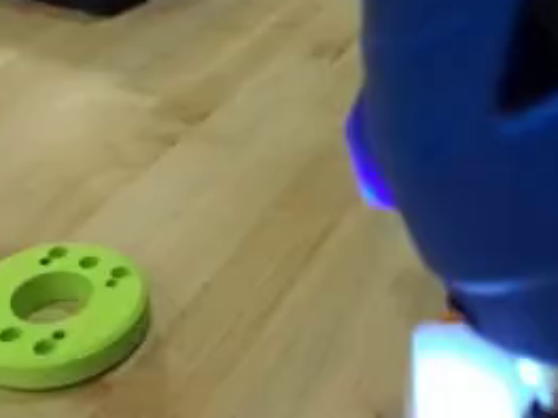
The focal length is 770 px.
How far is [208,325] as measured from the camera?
403mm

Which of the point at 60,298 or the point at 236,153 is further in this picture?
the point at 236,153

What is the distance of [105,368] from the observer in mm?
375

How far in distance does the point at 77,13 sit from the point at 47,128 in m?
0.20

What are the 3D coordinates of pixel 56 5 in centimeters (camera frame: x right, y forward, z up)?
(-19.8, 73.9, 18.3)

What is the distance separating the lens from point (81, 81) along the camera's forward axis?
2.043 feet

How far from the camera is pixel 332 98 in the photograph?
0.60 meters

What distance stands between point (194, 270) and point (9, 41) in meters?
0.34

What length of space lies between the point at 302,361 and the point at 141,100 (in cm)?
29.0

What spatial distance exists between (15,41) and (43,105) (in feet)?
0.38

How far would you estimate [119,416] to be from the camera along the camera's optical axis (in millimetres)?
357

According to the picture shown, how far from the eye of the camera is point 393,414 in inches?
13.91

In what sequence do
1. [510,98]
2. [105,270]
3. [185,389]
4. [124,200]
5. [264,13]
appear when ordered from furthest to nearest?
[264,13]
[124,200]
[105,270]
[185,389]
[510,98]

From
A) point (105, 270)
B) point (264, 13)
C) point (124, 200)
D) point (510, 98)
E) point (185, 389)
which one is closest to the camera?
point (510, 98)

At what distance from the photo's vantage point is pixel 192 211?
48.5cm

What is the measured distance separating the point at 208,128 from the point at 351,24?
22.2cm

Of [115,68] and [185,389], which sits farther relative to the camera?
[115,68]

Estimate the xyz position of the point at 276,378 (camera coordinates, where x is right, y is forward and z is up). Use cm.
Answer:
(-0.1, 37.3, -8.2)

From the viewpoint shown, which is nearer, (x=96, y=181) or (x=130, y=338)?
(x=130, y=338)

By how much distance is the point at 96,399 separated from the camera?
1.200 ft

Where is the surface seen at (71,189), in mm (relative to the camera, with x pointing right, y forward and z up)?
(-128, 505, 11)

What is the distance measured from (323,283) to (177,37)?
341 millimetres

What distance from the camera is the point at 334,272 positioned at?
0.44 meters
